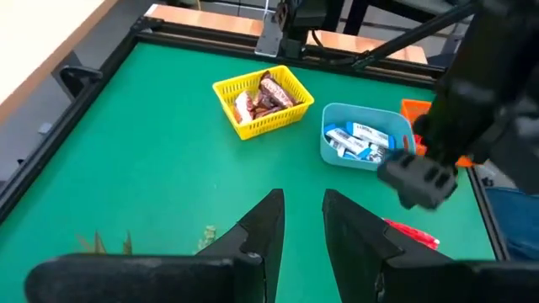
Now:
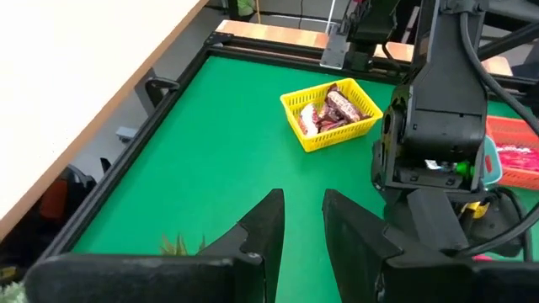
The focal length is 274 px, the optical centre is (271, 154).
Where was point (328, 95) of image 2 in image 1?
[262, 82]
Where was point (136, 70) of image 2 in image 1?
[49, 57]
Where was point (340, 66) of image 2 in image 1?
[275, 54]
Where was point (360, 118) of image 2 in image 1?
[293, 104]
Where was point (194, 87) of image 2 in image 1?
[120, 76]
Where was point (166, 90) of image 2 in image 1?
[86, 80]
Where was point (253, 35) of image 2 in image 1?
[185, 21]
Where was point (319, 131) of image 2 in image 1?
[254, 119]
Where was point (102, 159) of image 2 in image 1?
[19, 161]
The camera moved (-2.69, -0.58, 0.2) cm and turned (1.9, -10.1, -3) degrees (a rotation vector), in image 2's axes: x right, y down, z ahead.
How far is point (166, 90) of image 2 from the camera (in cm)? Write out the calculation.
Same point in image 1: (86, 80)
Lens distortion: small
Without the rotation = (86, 80) rotated by (-1.9, 10.1, 3) degrees = (154, 89)
Disparity in x = 154 − 166 = -12 px
Pixels from centre = 154 − 271 = -117 px
Depth = (focal length × move right − pixels from centre × move ahead) / disparity = (274 × (-2.69) − (-117) × 0.2) / (-12) = (-737.06 − (-23.4)) / (-12) = -713.66 / (-12) = 59.5 cm
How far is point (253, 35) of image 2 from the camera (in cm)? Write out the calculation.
Same point in image 1: (185, 21)
Lens distortion: small
Without the rotation = (185, 21) rotated by (-1.9, 10.1, 3) degrees = (243, 34)
Disparity in x = 243 − 253 = -10 px
Pixels from centre = 243 − 271 = -28 px
Depth = (focal length × move right − pixels from centre × move ahead) / disparity = (274 × (-2.69) − (-28) × 0.2) / (-10) = (-737.06 − (-5.6)) / (-10) = -731.46 / (-10) = 73.1 cm
